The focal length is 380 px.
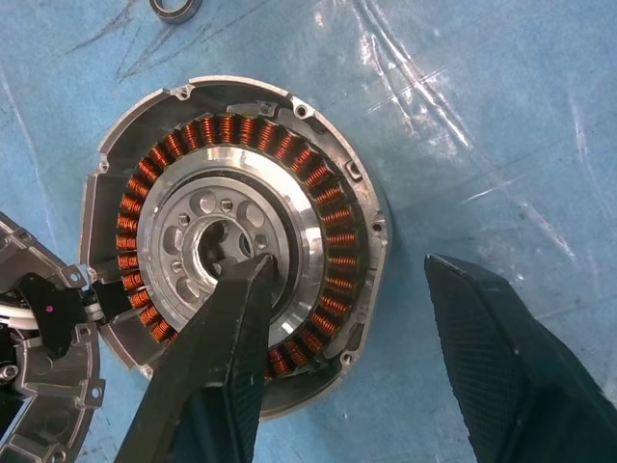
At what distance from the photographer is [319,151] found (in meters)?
0.105

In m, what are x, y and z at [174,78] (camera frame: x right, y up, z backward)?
(-0.048, 0.055, -0.134)

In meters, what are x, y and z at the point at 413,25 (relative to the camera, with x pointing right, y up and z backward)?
(0.030, 0.061, -0.110)

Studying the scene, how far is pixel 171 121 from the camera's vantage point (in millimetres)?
122

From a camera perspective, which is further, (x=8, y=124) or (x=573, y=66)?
(x=8, y=124)

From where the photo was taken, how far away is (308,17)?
11.8 centimetres

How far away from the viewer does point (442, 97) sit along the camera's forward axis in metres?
0.110

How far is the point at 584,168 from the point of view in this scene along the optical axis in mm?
104

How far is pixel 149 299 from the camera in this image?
12.0 cm

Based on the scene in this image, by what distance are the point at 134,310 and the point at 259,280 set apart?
0.053 meters

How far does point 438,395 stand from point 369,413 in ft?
0.078

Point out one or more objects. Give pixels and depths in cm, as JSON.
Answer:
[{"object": "motor housing", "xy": [231, 240], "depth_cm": 11.3}]

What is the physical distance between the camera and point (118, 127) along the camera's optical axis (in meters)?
0.114

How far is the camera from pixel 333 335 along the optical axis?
0.352ft

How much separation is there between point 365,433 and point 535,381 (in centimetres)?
8.5

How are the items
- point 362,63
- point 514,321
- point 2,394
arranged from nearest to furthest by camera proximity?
point 514,321 < point 2,394 < point 362,63

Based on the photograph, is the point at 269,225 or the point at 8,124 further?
the point at 8,124

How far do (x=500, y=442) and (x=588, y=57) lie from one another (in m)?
0.098
